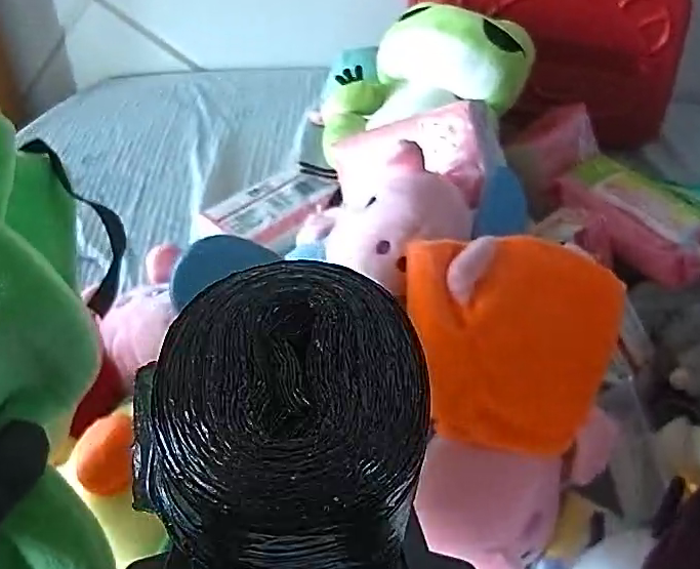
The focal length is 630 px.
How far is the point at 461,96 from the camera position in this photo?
1.687 ft

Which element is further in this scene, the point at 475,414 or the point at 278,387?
the point at 475,414

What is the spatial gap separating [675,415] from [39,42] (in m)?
0.894

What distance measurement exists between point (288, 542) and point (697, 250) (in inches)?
19.15

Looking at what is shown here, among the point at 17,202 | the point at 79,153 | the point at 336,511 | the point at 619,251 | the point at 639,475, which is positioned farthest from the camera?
the point at 79,153

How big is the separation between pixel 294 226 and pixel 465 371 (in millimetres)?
254

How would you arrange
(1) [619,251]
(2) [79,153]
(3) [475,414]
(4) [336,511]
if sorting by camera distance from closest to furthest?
(4) [336,511] < (3) [475,414] < (1) [619,251] < (2) [79,153]

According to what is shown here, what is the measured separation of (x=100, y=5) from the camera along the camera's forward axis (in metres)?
0.756

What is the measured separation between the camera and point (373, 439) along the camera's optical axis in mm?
73

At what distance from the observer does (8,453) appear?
140mm

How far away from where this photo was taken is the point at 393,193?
0.354m

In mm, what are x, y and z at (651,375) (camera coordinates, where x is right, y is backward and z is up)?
(220, -421, -62)

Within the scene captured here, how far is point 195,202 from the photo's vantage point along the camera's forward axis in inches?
24.30

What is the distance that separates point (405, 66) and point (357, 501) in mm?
509

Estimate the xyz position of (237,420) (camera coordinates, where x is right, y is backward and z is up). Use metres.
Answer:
(-0.014, -0.074, -0.016)

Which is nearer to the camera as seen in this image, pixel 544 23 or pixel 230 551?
pixel 230 551

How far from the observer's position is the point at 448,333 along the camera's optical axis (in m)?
0.291

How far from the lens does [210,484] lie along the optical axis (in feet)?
0.230

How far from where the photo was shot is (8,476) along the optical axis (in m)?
0.137

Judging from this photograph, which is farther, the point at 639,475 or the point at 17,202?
the point at 639,475

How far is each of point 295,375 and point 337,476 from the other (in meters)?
0.014

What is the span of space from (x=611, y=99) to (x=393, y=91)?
262mm

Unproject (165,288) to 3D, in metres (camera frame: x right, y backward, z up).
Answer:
(-0.120, -0.402, -0.002)
